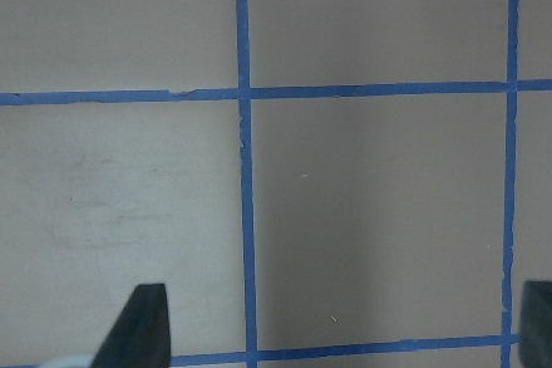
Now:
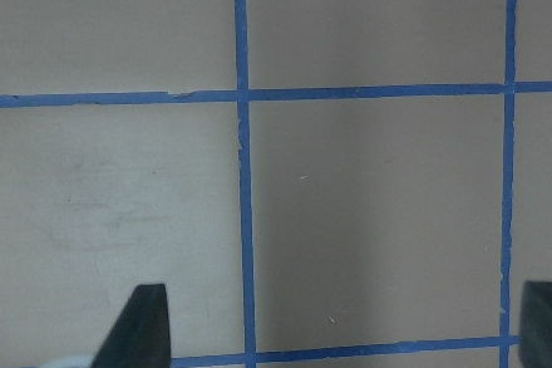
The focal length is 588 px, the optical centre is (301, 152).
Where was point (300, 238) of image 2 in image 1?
[301, 236]
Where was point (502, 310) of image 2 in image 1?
[504, 309]
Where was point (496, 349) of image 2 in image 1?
[497, 348]
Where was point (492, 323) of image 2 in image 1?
[494, 322]
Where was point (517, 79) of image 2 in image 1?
[519, 77]
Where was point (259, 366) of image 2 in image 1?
[260, 364]
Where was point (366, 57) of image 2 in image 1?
[368, 55]
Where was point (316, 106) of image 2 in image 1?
[318, 104]
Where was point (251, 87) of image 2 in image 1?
[252, 85]
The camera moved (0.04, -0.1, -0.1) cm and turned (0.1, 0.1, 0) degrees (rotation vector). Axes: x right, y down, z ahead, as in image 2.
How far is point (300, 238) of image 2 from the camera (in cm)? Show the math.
Match in image 1: (301, 236)
Lens distortion: small
With the camera's turn undone = (301, 236) rotated by (-0.1, -0.1, 0) degrees = (300, 237)
Disparity in y = 237 - 238 = -1 px, too small to triangulate
Depth by eye: about 52.9 cm
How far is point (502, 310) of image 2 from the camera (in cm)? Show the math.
Match in image 1: (504, 309)
Lens distortion: small
With the camera's turn undone = (504, 309) rotated by (-0.1, -0.1, 0) degrees = (503, 310)
Disparity in x = 503 - 502 = 1 px, too small to triangulate
Depth by eye: about 55.4 cm
